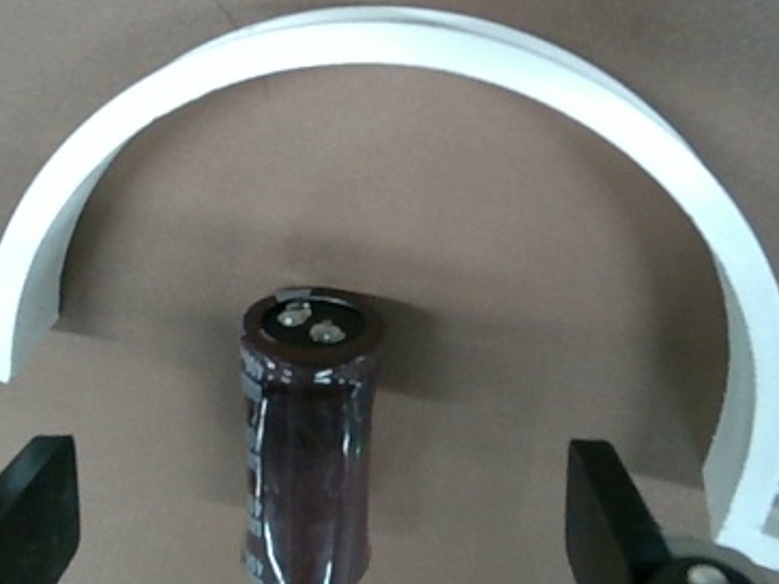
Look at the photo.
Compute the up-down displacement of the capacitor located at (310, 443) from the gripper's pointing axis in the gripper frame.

0.3 in up.

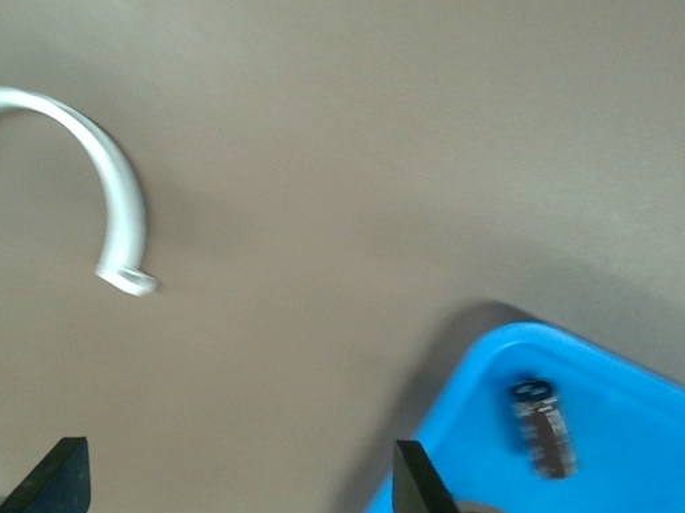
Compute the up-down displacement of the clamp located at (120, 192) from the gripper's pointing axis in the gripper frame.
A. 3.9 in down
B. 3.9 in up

B.

